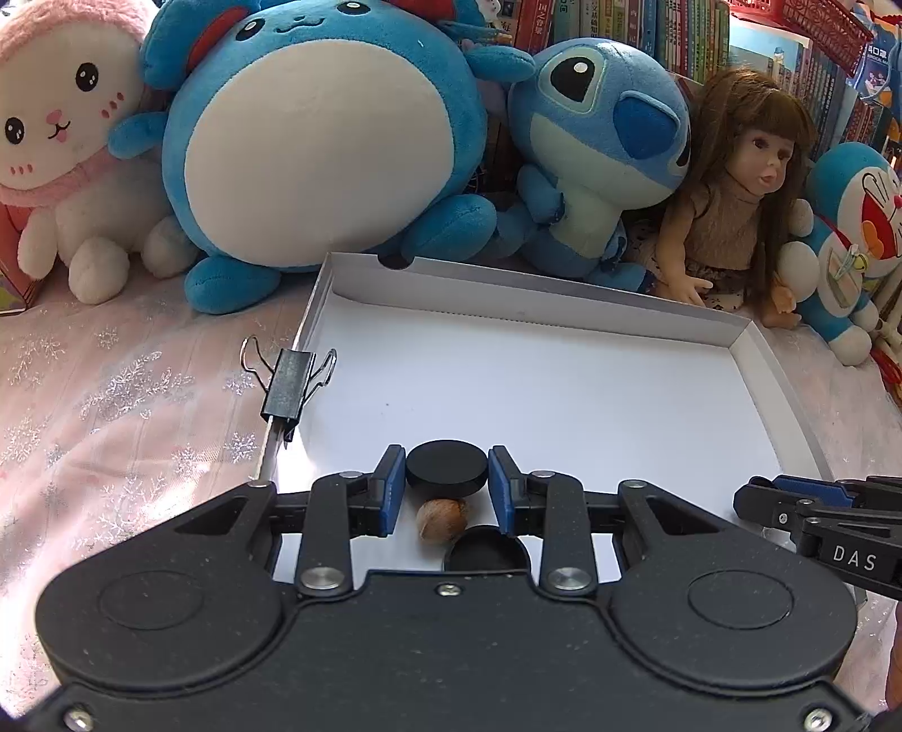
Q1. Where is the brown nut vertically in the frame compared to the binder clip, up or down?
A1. down

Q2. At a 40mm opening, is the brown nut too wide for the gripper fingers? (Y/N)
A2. N

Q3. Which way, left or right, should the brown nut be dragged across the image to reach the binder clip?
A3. left

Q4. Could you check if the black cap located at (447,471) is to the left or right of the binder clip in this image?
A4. right

